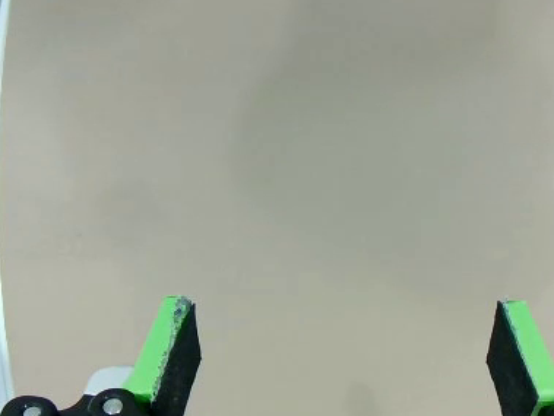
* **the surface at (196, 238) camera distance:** 31.1 centimeters
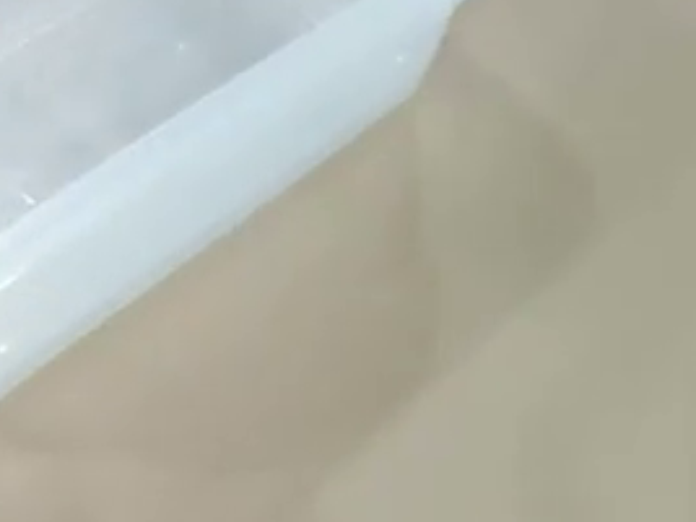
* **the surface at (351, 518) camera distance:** 35.2 centimeters
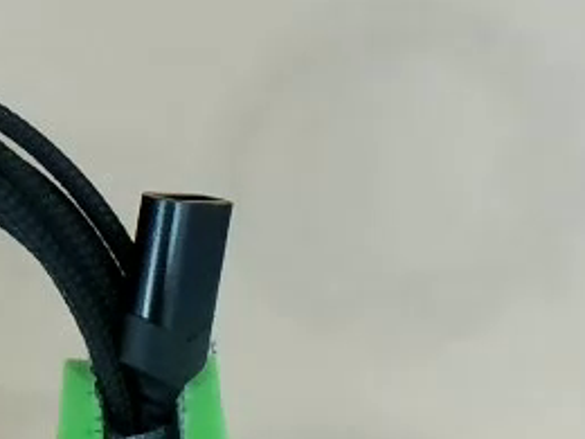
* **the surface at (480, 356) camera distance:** 37.5 centimeters
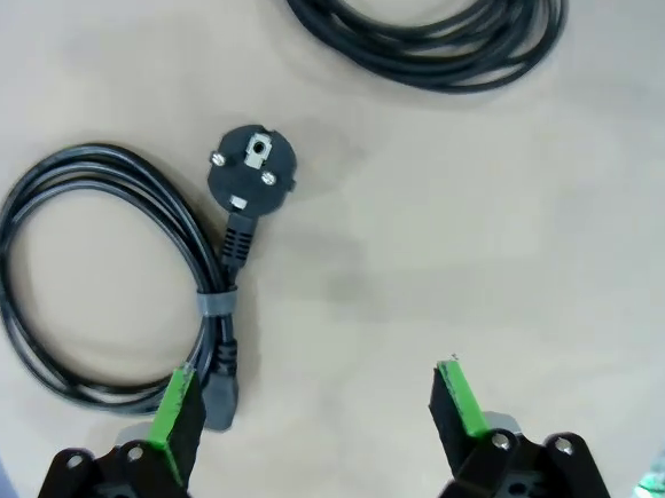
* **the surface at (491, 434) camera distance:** 9.5 centimeters
